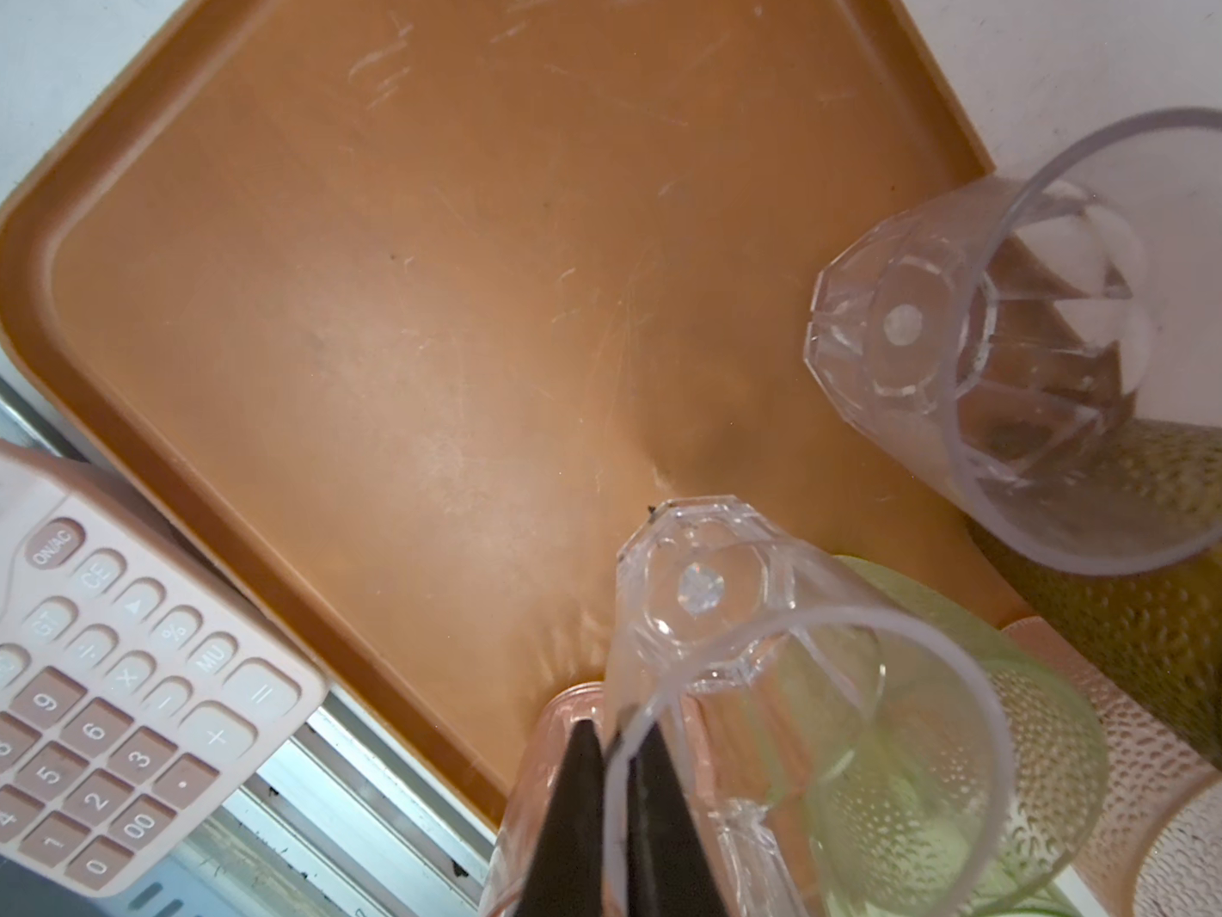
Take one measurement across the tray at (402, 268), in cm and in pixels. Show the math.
Physical size ≈ 29.3 cm
Edge pixels: (121, 468), (969, 137)
Apparent size = √((969 − 121)² + (468 − 137)²) = 910 px
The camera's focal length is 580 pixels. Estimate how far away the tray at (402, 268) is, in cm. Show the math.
Distance = focal length × physical size ÷ apparent size = 580 × 29.3 ÷ 910 = 18.7 cm
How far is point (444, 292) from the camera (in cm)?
18.8
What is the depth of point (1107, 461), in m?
0.144
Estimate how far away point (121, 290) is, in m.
0.184
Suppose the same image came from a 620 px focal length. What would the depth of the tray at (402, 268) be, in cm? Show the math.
Distance = focal length × physical size ÷ apparent size = 620 × 29.3 ÷ 910 = 20.0 cm
